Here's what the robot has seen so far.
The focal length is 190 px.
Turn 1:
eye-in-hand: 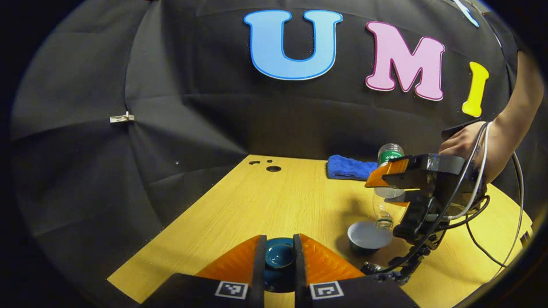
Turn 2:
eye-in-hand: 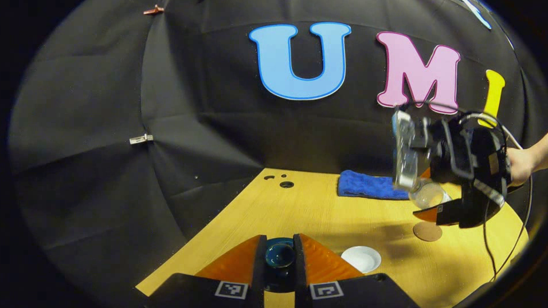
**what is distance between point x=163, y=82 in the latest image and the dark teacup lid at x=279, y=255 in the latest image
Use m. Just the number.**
0.783

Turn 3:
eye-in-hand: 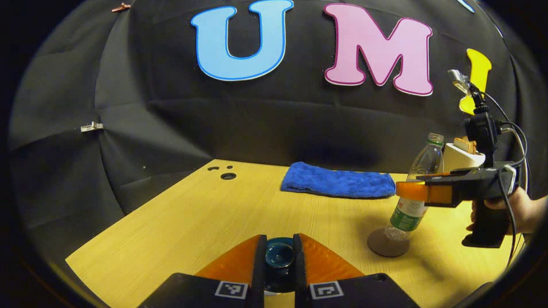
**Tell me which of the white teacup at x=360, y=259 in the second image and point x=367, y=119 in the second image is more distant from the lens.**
point x=367, y=119 in the second image

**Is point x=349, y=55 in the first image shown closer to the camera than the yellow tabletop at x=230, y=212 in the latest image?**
No.

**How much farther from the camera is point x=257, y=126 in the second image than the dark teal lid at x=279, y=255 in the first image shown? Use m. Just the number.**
0.588

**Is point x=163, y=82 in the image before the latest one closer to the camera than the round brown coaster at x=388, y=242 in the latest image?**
No.

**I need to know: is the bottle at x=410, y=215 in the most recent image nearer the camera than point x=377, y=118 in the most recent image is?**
Yes.

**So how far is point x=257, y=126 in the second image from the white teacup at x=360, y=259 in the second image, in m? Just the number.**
0.607

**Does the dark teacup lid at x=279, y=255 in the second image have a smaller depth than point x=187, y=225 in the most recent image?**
Yes.

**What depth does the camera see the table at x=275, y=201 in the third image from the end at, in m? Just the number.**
0.457

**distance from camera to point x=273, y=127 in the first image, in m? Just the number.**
0.692

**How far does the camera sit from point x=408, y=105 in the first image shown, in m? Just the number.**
0.540

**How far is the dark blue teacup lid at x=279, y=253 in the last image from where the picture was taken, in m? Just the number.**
0.113

